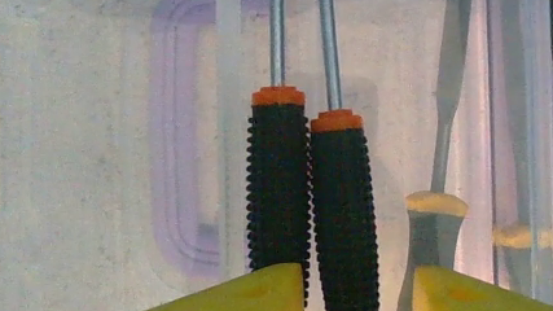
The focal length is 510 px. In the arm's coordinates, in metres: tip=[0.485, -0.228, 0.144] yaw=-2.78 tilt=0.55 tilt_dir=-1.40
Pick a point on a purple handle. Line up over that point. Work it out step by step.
Purple handle: pixel (184, 134)
Spot straight below the gripper: (355, 285)
Gap right in the image ≈ -0.061 m
Gap up in the image ≈ 0.031 m
Image right, in the arm's axes = (cos(yaw), sin(yaw)) = (cos(-2.78), sin(-2.78)) = (-0.935, -0.354)
Image up, in the arm's axes = (-sin(yaw), cos(yaw)) = (0.354, -0.935)
Move = gap right × image right + gap up × image up = -0.061 × (-0.935, -0.354) + 0.031 × (0.354, -0.935) = (0.068, -0.007) m
New position = tip + move = (0.485, -0.228) + (0.068, -0.007) = (0.553, -0.235) m
Length of the move = √(0.068² + (-0.007)²) = 0.068 m
Already lined up (within 0.02 m)? 0.068 ≥ 0.02, so no
